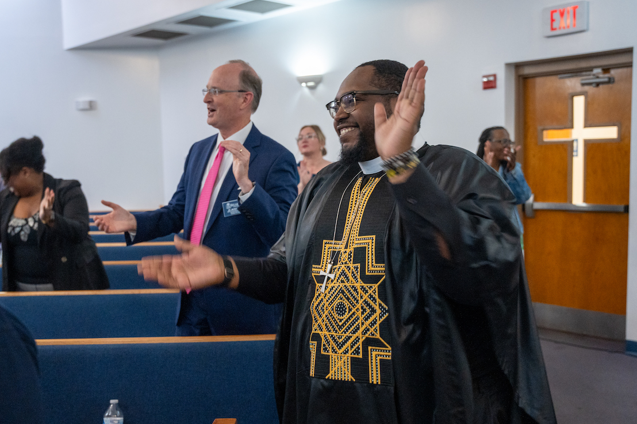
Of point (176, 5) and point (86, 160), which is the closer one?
point (176, 5)

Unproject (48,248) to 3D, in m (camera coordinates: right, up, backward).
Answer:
(-1.39, -0.19, -3.03)

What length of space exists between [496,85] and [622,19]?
1073 mm

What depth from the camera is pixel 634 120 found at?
4261 millimetres

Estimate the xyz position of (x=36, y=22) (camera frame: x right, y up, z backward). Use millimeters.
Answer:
(-4128, 2773, -8679)

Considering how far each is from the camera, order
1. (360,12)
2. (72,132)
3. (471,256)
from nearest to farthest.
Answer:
1. (471,256)
2. (360,12)
3. (72,132)

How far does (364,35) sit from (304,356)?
5.13 metres

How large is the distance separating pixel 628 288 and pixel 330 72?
362cm

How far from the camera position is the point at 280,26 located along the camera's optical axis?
6921mm

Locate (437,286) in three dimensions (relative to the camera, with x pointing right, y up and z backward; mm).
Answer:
(255, -161, -1287)

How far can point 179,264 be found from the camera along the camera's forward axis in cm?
150

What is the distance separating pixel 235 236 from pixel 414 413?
1.09 meters

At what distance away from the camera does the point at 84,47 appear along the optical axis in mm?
8624

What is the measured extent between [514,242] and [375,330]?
36cm

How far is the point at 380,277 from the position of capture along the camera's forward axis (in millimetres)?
1367

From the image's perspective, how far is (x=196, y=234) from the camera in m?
2.29

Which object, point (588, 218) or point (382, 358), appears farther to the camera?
point (588, 218)

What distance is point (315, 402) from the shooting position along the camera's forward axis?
55.1 inches

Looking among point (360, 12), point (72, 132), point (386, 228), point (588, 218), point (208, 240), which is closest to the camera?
point (386, 228)

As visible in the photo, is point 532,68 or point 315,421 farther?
point 532,68

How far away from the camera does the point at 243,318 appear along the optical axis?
2.25 m

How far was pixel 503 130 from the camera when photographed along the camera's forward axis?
4.28 meters

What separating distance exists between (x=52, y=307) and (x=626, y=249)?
4.03m
